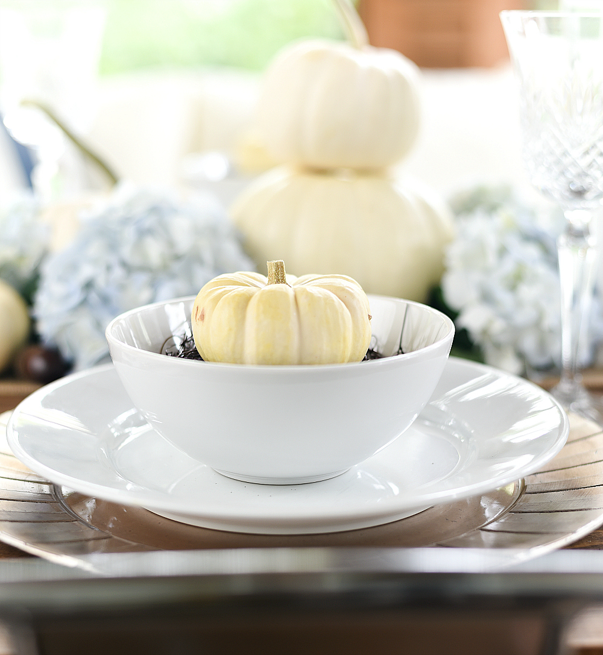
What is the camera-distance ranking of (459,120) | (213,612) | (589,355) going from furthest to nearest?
1. (459,120)
2. (589,355)
3. (213,612)

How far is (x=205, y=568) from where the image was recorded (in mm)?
239

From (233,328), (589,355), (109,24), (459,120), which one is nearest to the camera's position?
(233,328)

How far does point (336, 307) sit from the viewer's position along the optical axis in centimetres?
39

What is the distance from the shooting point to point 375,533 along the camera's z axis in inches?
13.1

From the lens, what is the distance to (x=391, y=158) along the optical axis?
0.86m

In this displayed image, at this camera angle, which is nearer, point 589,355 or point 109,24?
point 589,355

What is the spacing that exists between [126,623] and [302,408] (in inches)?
5.7

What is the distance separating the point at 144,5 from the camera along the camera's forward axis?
3.69m

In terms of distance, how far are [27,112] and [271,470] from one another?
92cm

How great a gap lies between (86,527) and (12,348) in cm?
45

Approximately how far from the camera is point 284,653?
25cm

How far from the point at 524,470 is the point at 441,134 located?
1.84m

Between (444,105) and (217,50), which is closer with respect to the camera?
(444,105)

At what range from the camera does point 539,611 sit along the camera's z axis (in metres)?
0.21

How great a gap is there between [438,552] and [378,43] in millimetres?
3345

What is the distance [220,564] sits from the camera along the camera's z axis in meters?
0.24

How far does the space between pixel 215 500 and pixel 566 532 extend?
0.53 ft

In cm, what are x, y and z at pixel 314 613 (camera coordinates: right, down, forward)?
(0, 8, 20)

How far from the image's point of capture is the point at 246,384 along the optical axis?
12.8 inches

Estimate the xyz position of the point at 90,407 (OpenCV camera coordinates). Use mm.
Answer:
(-134, 51, 459)

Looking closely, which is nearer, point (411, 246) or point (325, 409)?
point (325, 409)

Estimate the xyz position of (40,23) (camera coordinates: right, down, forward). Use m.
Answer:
(-0.43, -0.50, 1.19)
